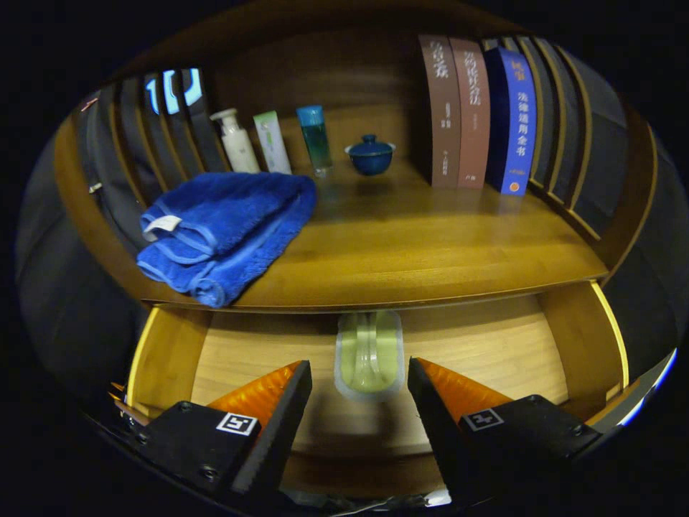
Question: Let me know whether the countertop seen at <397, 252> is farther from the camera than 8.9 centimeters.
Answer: yes

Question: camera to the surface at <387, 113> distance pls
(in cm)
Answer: 33.8 centimeters

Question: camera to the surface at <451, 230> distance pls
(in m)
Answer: 0.213 meters

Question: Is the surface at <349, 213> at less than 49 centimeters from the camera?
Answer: yes

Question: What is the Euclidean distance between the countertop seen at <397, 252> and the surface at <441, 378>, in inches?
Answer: 5.0 inches

